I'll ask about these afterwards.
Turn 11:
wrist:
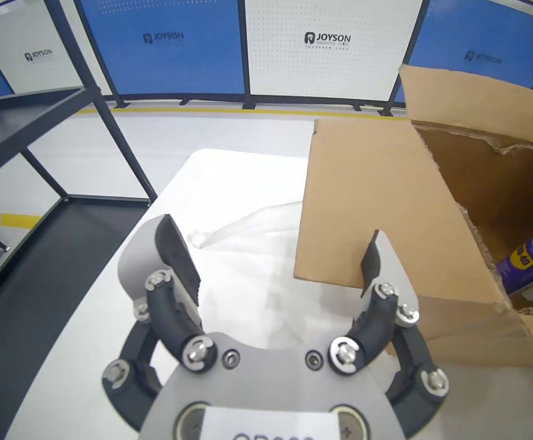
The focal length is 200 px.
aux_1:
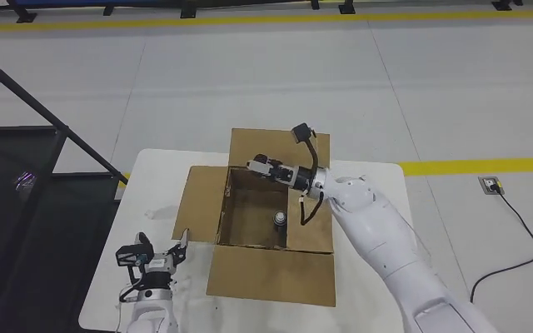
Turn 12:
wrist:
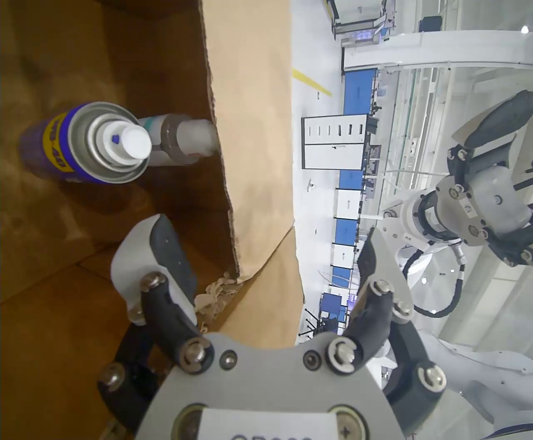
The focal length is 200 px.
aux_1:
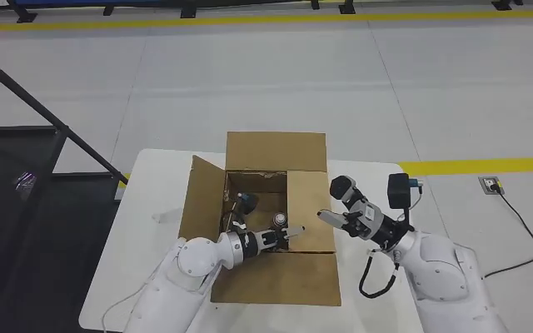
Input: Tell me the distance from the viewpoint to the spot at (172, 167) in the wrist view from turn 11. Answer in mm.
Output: 1418mm.
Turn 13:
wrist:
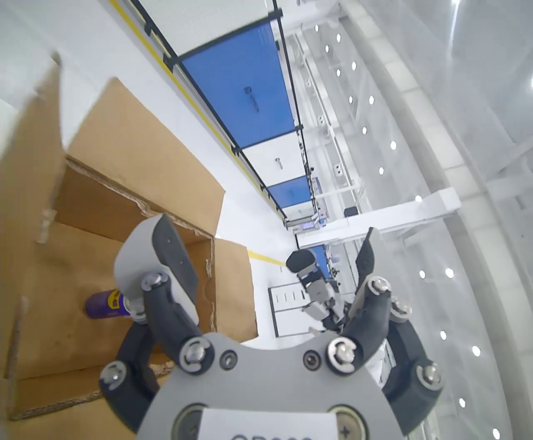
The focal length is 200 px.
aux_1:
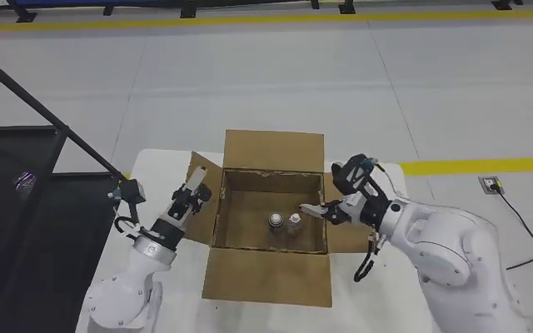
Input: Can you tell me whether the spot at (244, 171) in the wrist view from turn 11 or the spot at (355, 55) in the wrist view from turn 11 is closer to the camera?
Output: The spot at (244, 171) in the wrist view from turn 11 is the nearer one.
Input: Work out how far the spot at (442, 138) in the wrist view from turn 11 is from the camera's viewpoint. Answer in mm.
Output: About 239mm.
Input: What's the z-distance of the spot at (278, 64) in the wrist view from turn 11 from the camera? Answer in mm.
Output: I'd say 1832mm.
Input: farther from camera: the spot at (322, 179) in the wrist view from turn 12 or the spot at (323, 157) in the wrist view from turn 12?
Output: It would be the spot at (322, 179) in the wrist view from turn 12.
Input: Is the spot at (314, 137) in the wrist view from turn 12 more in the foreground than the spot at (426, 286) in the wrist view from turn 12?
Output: Yes
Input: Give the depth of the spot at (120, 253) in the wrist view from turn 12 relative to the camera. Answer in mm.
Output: Roughly 77mm from the viewpoint.
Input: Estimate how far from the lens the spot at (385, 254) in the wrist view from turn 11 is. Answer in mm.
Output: It's about 97mm away.
